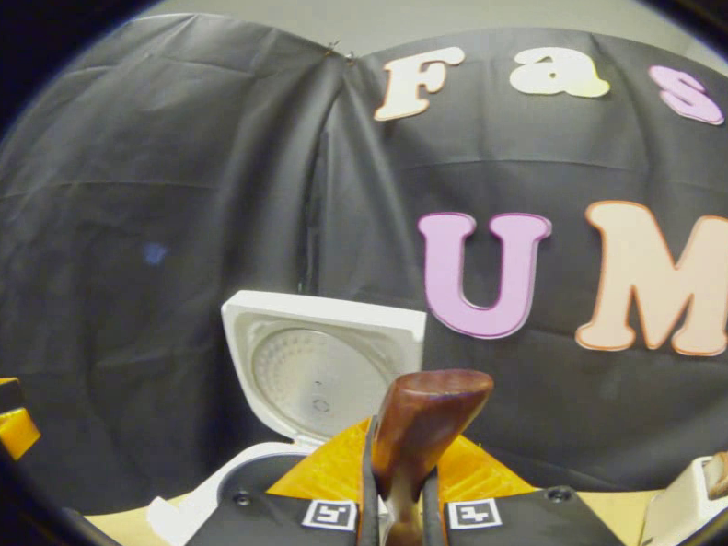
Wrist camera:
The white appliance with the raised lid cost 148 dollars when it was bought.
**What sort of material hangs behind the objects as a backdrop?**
A creased black sheet hangs behind them.

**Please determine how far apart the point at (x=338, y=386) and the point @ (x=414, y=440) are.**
246 millimeters

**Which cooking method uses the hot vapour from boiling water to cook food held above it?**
That method is called steaming.

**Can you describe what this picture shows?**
A gripper holds something with a brown, wood-like handle in front of a white appliance with its lid open, with large colourful letters on the backdrop behind.

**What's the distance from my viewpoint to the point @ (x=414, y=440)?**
76 millimeters

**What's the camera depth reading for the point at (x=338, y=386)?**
303 millimeters

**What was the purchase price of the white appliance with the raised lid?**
It cost 148 dollars.

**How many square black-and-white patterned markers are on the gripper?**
Two markers

